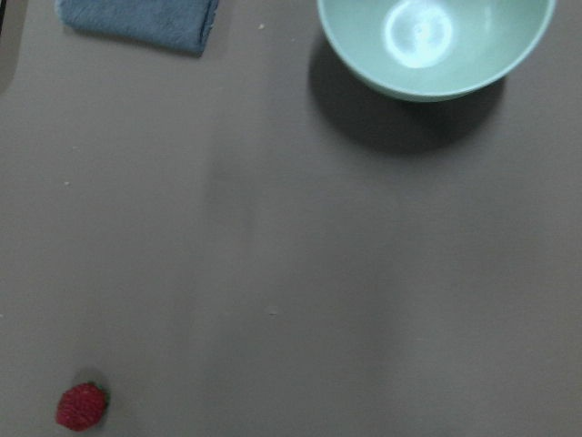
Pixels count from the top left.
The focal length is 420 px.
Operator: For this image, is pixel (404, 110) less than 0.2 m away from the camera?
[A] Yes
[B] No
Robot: B
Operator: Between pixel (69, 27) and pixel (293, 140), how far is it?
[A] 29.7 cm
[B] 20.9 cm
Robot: B
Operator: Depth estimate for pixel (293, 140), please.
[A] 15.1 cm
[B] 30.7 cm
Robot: B
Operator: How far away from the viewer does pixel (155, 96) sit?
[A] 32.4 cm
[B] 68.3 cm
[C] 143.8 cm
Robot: A
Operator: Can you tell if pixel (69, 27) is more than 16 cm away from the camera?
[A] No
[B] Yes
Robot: B
